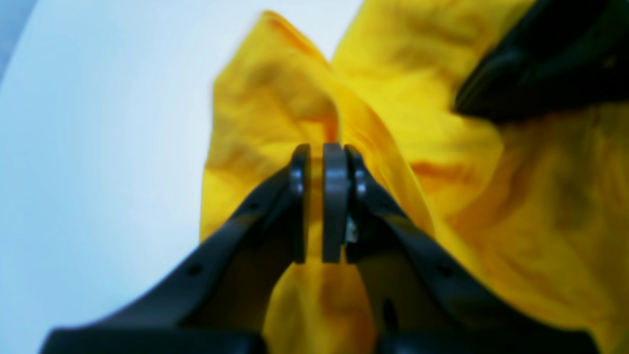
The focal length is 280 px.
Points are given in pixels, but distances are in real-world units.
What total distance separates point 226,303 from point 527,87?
0.469 feet

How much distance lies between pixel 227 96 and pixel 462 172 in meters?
0.156

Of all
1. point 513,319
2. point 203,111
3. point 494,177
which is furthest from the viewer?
point 203,111

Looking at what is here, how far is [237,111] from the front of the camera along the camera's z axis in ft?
0.614

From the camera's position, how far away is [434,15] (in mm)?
151

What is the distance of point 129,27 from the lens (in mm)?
247

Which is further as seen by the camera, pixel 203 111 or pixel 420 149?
pixel 203 111

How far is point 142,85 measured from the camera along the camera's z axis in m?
0.231

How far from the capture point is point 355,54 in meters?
0.168

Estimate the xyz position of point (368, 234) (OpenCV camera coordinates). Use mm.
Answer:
(17, 18, 87)

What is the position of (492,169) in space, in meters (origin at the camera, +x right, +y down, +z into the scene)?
(0.093, -0.004, 0.141)

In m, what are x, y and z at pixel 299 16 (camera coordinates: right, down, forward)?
(-0.010, -0.107, 0.185)

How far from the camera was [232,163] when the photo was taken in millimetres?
182

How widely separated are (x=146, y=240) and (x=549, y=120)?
0.845ft

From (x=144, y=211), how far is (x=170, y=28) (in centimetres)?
14.9

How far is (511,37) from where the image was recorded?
0.123m

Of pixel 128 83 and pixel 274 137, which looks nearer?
pixel 274 137

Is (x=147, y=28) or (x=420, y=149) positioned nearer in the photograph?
(x=420, y=149)

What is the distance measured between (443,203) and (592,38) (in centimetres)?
8.9

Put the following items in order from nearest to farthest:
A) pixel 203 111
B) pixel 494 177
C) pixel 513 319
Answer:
pixel 513 319 → pixel 494 177 → pixel 203 111

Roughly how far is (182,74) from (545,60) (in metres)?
0.225

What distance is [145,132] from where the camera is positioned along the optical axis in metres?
0.221

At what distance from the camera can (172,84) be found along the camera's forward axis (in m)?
0.219
